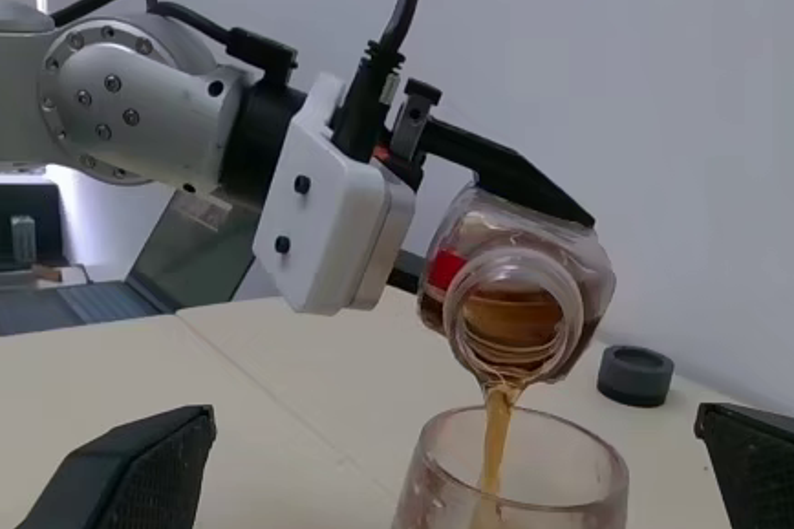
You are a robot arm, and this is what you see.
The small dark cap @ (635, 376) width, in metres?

0.06 metres

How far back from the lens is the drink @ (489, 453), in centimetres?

24 centimetres

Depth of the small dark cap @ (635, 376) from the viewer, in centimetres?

61 centimetres

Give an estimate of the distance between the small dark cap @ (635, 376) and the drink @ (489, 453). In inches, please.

16 inches

